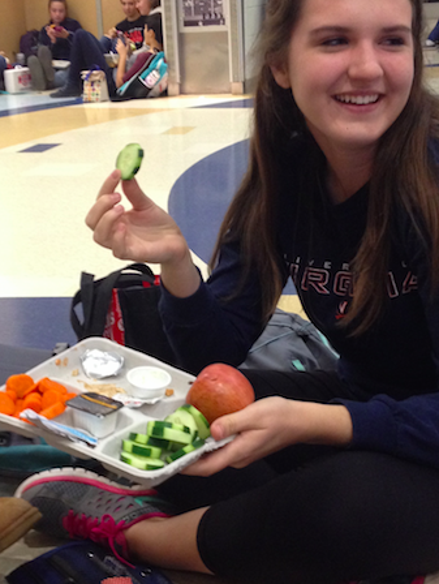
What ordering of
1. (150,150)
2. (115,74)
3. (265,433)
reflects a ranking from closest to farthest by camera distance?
1. (265,433)
2. (115,74)
3. (150,150)

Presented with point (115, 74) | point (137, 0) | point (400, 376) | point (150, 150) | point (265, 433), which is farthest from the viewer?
point (150, 150)

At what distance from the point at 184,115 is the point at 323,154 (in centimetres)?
182

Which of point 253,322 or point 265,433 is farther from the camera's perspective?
point 253,322

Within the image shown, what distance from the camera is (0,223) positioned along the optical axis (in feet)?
9.10

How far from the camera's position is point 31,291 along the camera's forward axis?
2222 millimetres

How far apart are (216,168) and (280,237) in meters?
2.18

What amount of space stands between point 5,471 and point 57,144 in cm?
262

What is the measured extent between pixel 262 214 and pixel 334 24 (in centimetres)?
30

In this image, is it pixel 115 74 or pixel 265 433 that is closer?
pixel 265 433

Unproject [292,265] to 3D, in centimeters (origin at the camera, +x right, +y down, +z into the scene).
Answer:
(10, -4, 116)

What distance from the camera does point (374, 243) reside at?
100cm

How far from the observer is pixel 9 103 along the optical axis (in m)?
4.76

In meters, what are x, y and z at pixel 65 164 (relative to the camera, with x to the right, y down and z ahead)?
(-0.62, -0.51, 3.42)

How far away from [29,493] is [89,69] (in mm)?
1351

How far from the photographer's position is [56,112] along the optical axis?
457 cm

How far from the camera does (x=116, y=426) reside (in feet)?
3.47

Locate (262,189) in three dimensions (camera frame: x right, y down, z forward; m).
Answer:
(0.06, -0.14, 1.14)

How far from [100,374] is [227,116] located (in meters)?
1.56

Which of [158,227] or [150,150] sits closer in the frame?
[158,227]

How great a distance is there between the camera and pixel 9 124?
4.57m

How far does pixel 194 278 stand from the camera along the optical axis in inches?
44.7

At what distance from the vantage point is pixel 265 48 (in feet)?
3.37
